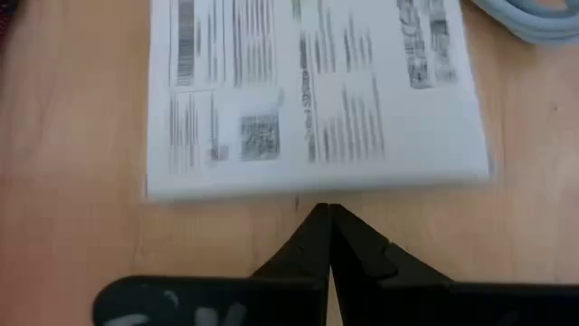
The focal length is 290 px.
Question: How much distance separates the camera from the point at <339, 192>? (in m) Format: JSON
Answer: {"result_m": 0.113}

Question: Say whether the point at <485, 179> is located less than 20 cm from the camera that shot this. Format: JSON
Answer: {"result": true}

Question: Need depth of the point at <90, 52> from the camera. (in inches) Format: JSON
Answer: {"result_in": 5.0}

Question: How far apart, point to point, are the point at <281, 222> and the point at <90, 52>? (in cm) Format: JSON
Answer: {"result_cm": 11.2}

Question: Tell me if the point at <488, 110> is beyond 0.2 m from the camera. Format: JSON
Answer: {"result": false}

